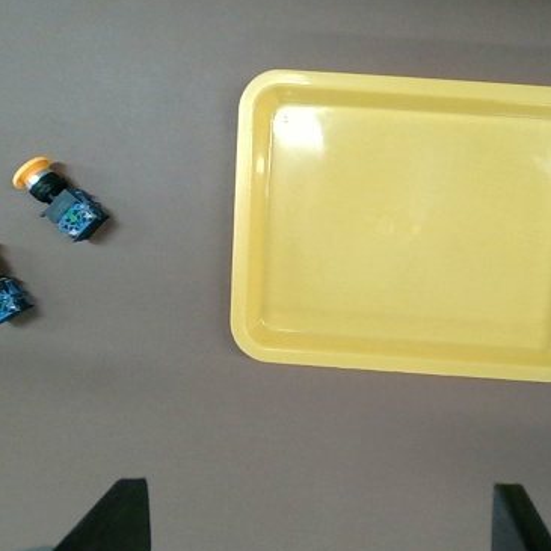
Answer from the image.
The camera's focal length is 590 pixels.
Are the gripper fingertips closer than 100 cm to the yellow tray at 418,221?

Yes.

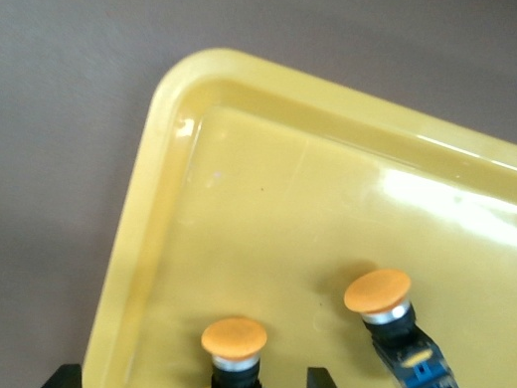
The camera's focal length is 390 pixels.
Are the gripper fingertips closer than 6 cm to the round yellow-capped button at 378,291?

No.

